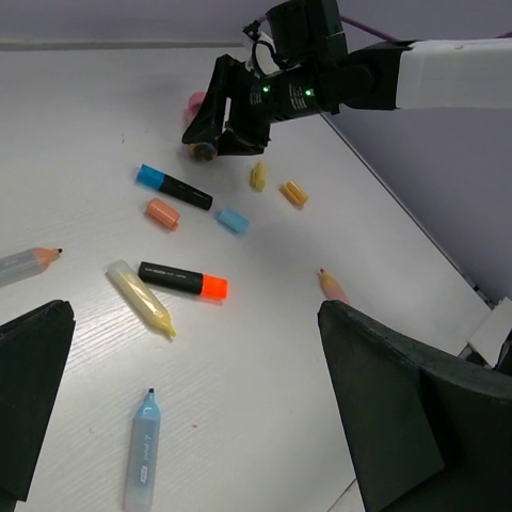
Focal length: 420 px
### Would the gripper still be short of the light-blue marker @ (147, 418) after advancing 0.1 m in the direction it points?
no

### lateral delta fingertips to the light-blue marker @ (147, 418)
left 0.052 m

